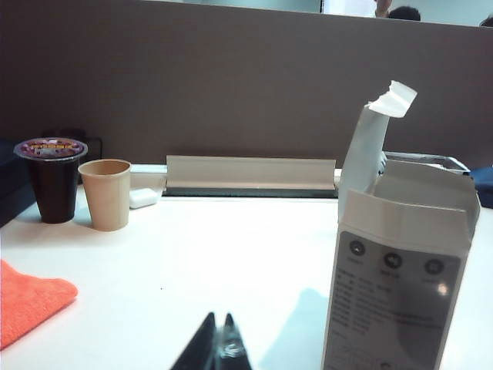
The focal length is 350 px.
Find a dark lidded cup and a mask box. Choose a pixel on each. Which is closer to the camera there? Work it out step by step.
Dark lidded cup: at (55, 178), depth ≈ 50.9 cm
Mask box: at (400, 262), depth ≈ 22.5 cm
Depths: 22.5 < 50.9
Answer: mask box
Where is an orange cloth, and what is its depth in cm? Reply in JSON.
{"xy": [30, 301], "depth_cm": 35.9}
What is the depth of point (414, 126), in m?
0.794
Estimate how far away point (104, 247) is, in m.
0.493
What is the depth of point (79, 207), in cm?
60.2
